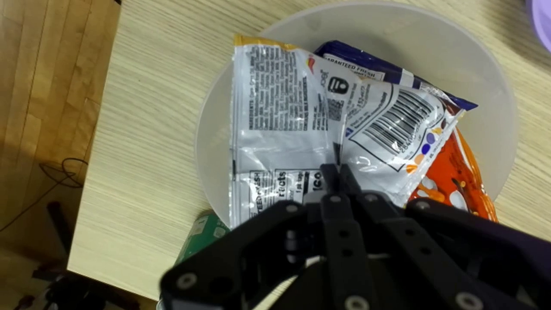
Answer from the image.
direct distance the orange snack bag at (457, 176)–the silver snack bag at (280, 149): 119 mm.
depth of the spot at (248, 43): 157 mm.
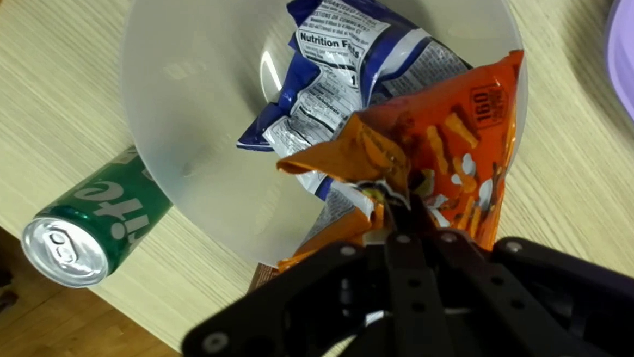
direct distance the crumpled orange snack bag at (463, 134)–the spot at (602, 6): 159 mm.
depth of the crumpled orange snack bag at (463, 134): 154 mm.
